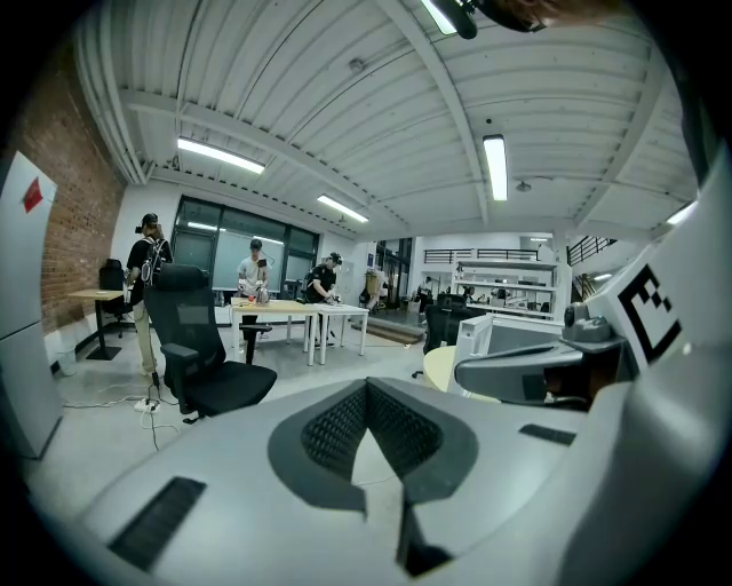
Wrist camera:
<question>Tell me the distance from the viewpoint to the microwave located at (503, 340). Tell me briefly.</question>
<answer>0.58 m from the camera.</answer>
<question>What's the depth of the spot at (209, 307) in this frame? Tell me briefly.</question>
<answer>Somewhere near 0.95 m.</answer>
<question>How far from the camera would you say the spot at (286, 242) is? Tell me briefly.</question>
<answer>Depth: 4.06 m.</answer>
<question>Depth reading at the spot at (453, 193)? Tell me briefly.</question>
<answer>Somewhere near 2.59 m.</answer>
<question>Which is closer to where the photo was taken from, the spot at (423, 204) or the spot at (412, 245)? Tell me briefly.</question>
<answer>The spot at (423, 204), by the look of it.</answer>
